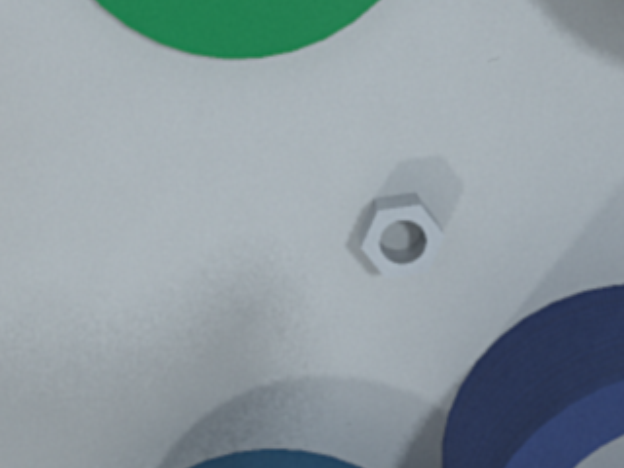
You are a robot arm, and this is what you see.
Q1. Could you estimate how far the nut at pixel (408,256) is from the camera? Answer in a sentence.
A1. The estimated depth of the nut at pixel (408,256) from the camera is 30.6 centimeters.

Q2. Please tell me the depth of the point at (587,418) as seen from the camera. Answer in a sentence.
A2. The camera is separated from the point at (587,418) by 27.8 centimeters.

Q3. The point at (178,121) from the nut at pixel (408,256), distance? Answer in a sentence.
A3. The nut at pixel (408,256) lies at a distance from the point at (178,121) of about 7.1 centimeters.

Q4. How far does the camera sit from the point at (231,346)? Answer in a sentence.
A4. The estimated depth of the point at (231,346) from the camera is 32.0 centimeters.

